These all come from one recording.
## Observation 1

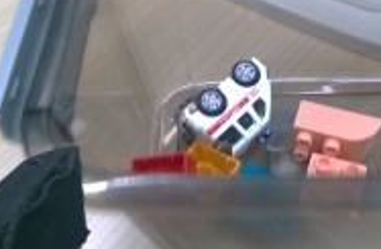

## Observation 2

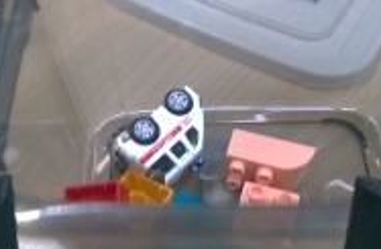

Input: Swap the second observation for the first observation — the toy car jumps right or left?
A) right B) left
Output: A) right
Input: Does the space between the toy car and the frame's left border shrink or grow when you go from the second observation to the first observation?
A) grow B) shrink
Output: A) grow
